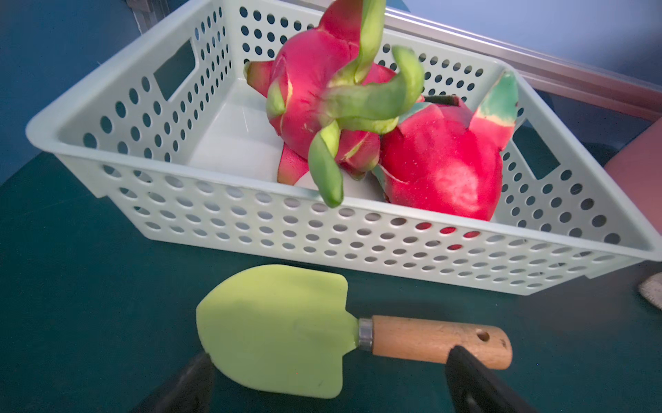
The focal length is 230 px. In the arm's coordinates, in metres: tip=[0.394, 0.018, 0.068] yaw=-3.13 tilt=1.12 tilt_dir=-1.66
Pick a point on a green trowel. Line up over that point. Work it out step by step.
Green trowel: at (279, 331)
Where the gripper would land: (310, 366)
Error right in the image ≈ -0.020 m
Error up in the image ≈ 0.017 m
Image right, in the arm's axes = (cos(yaw), sin(yaw)) = (cos(-3.13), sin(-3.13)) = (-1.000, -0.012)
Image up, in the arm's axes = (-sin(yaw), cos(yaw)) = (0.012, -1.000)
Move = error right · image right + error up · image up = -0.020 · (-1.000, -0.012) + 0.017 · (0.012, -1.000) = (0.020, -0.017) m
New position = tip + move = (0.394, 0.018) + (0.020, -0.017) = (0.414, 0.001) m
Distance to move = √(0.020² + (-0.017)²) = 0.026 m
Lined up already (within 0.02 m)? 0.026 ≥ 0.02, so no
